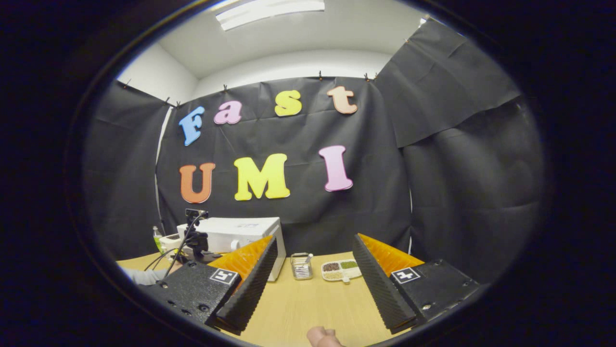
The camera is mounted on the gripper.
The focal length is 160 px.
Depth check: which is nearer the camera, the spot at (x=274, y=100) or the spot at (x=218, y=233)? Answer: the spot at (x=218, y=233)
Figure out whether the spot located at (x=241, y=236) or the spot at (x=397, y=124) is nearer the camera. Answer: the spot located at (x=241, y=236)
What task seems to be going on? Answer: Possibly handling small items on a table; unclear
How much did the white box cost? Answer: Can't tell from the photo
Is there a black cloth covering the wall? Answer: Yes, black cloth hangs over the walls.
